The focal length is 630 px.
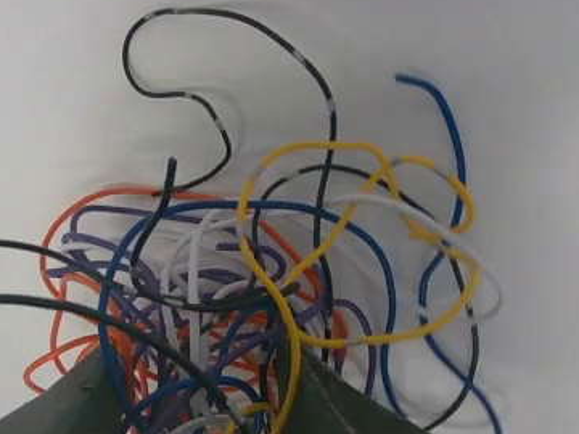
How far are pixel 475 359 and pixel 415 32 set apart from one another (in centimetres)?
9.3

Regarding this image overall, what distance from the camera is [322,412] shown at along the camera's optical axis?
101mm

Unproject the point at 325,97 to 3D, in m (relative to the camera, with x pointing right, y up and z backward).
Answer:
(0.009, 0.034, -0.189)

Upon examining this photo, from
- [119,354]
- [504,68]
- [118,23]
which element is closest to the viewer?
[119,354]

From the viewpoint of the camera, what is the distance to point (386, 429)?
0.306 ft

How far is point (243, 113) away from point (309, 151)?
0.92 inches

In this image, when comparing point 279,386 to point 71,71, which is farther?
point 71,71

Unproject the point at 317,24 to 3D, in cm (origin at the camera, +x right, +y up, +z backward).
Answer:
(0.7, 5.3, -18.7)

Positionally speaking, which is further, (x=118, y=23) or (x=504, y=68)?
(x=118, y=23)

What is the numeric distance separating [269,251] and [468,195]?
0.186 feet

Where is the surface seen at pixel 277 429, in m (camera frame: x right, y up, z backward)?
(-0.003, -0.046, -0.135)

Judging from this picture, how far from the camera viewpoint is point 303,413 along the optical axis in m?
0.116

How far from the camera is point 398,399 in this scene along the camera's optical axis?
0.198 m

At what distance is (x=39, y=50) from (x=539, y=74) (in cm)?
15.2

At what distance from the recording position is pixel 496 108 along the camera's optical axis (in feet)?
0.588

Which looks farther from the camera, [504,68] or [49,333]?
[49,333]

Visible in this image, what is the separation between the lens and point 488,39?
178 millimetres

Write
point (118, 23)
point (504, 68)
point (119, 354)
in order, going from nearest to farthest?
point (119, 354), point (504, 68), point (118, 23)

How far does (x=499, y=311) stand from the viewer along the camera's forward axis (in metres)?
0.186

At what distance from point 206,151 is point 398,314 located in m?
0.076

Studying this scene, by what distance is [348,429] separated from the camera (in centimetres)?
9.3

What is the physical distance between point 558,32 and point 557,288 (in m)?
0.065

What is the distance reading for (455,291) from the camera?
189mm
